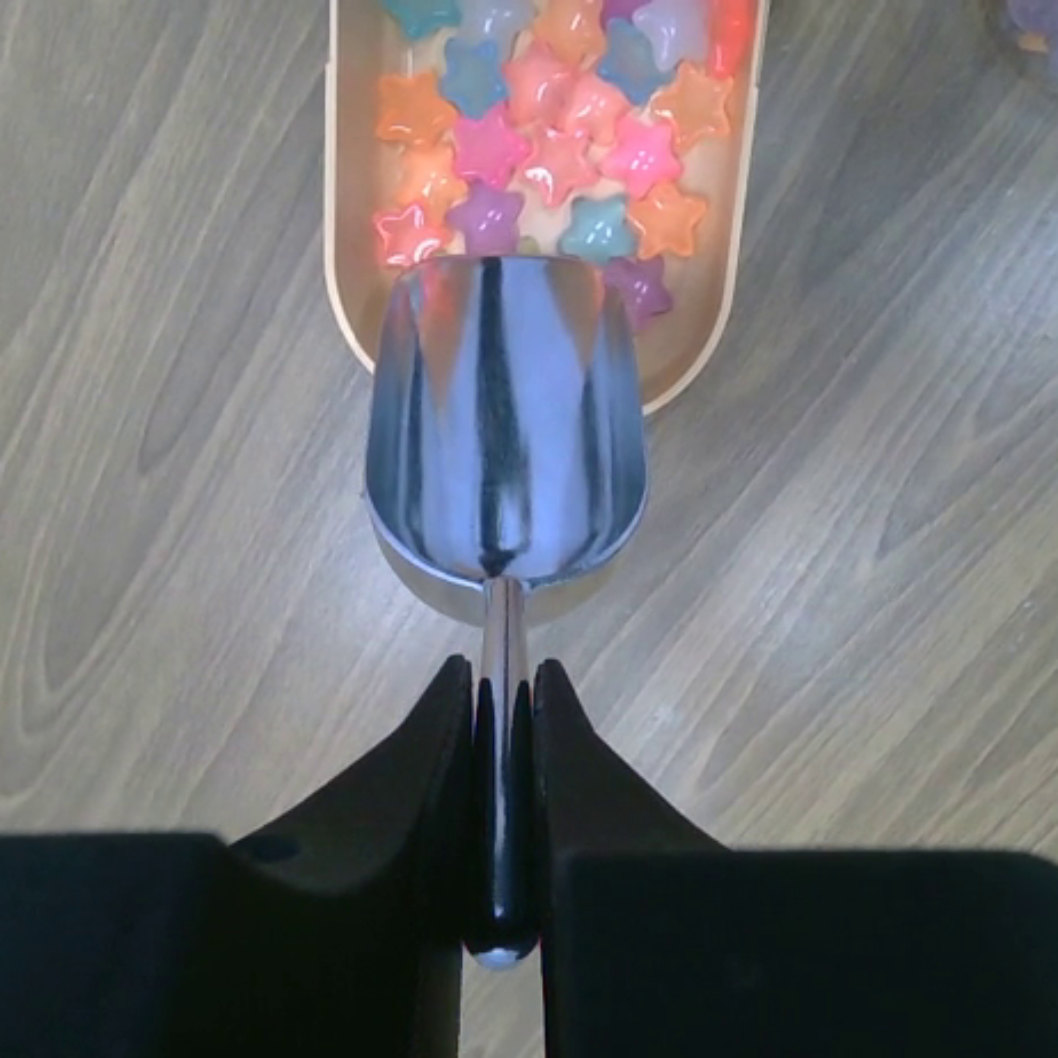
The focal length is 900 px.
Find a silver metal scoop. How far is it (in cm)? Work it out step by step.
Location: (504, 459)
Endpoints: (507, 257), (507, 962)
Apparent size = 962 − 257 = 705 px
Actual size ≈ 10.1 cm
Depth = focal length × actual size ÷ apparent size = 900 × 10.1 ÷ 705 = 12.9 cm
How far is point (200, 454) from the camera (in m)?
0.293
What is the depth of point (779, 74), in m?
0.238
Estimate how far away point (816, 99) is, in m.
0.239
